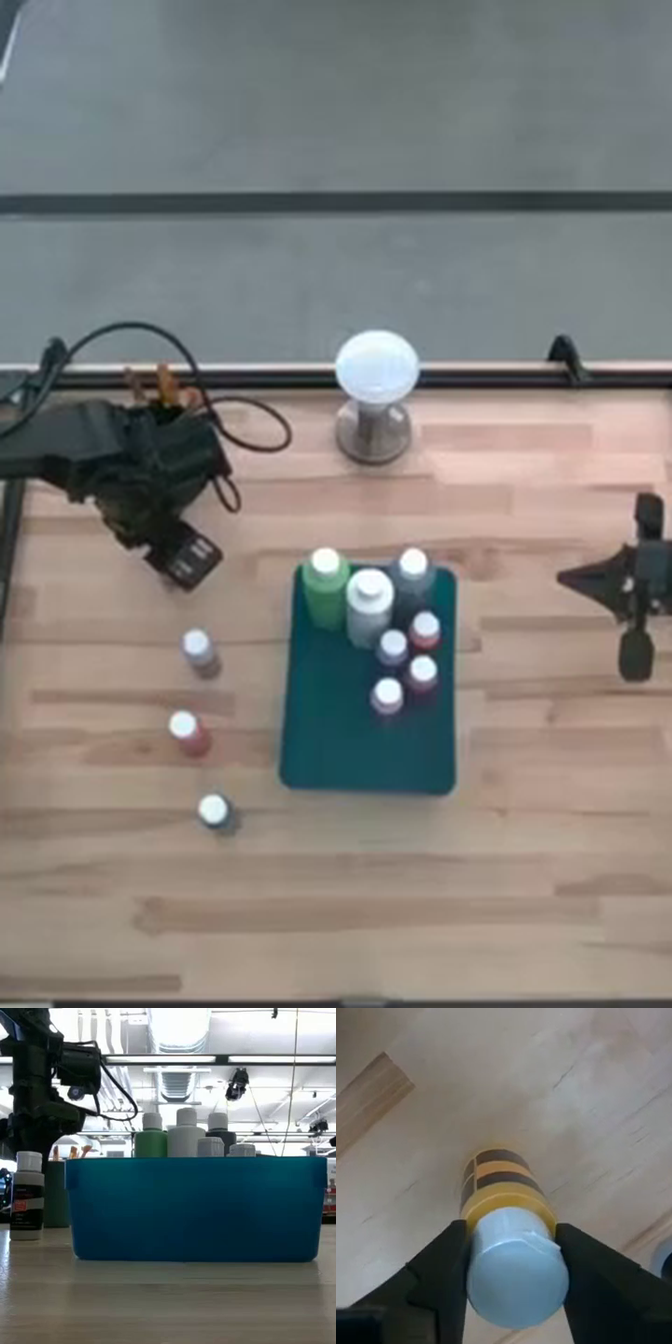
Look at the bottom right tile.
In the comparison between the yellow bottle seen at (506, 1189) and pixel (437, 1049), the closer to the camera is the yellow bottle seen at (506, 1189).
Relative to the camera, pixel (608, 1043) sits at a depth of 17.3 cm.
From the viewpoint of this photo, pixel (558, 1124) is 18.2 cm away.
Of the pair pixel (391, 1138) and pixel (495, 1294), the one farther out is pixel (391, 1138).
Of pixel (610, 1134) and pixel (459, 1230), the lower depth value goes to pixel (459, 1230).
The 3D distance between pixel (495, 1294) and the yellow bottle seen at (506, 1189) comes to 3.6 cm.
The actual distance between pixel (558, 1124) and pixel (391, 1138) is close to 8.6 cm.
